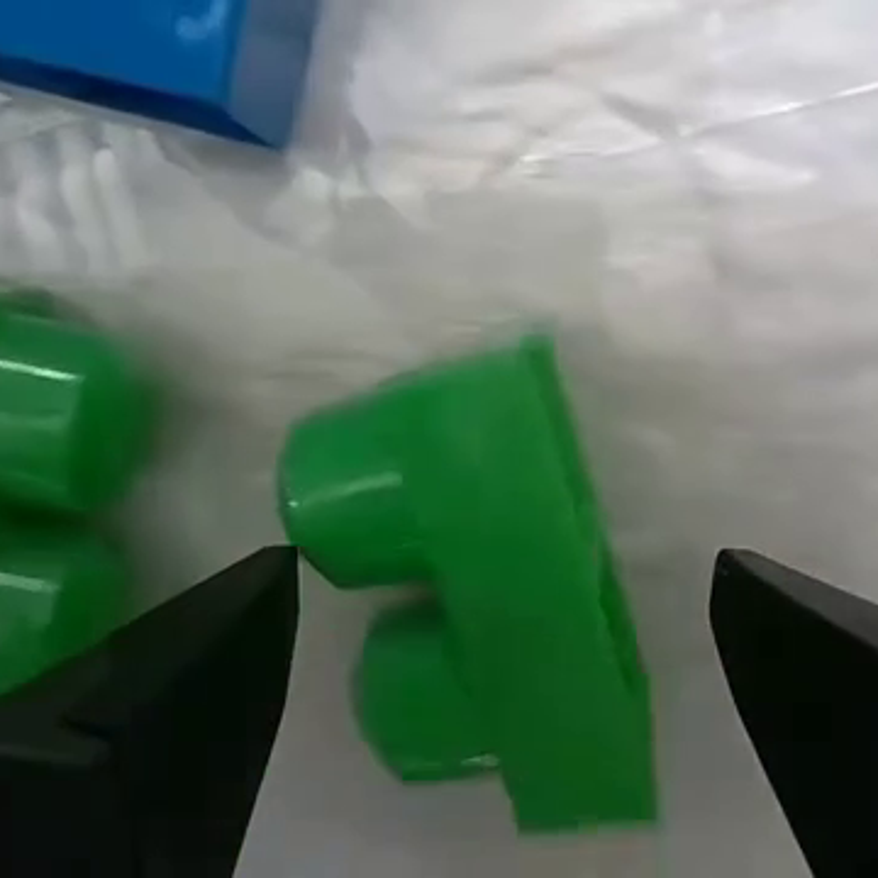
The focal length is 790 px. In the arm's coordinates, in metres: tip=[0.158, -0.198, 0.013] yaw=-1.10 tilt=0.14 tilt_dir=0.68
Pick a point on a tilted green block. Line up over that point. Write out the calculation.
Tilted green block: pixel (474, 598)
Where the gripper would land: (482, 585)
Gap right in the image ≈ -0.001 m
Gap up in the image ≈ 0.002 m
Image right, in the arm's axes = (cos(yaw), sin(yaw)) = (cos(-1.10), sin(-1.10)) = (0.454, -0.891)
Image up, in the arm's axes = (-sin(yaw), cos(yaw)) = (0.891, 0.454)
Move = gap right × image right + gap up × image up = -0.001 × (0.454, -0.891) + 0.002 × (0.891, 0.454) = (0.001, 0.002) m
Goal = tip + move = (0.158, -0.198) + (0.001, 0.002) = (0.159, -0.196) m
Length of the move = √(0.001² + 0.002²) = 0.002 m
Lined up before moving (within 0.02 m)? 0.002 < 0.02, so yes
